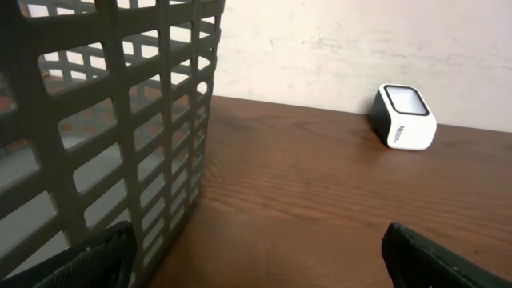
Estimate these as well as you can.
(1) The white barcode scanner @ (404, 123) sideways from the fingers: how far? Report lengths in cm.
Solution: I'd say 25.9 cm to the right.
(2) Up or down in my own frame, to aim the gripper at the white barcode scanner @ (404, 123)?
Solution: Shift down.
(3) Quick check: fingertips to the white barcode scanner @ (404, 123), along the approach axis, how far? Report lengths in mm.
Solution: 354 mm ahead.
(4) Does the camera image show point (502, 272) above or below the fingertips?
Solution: In the camera image, point (502, 272) is below the fingertips.
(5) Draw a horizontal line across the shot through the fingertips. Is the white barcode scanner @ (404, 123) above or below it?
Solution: In the shot, the white barcode scanner @ (404, 123) is above the fingertips.
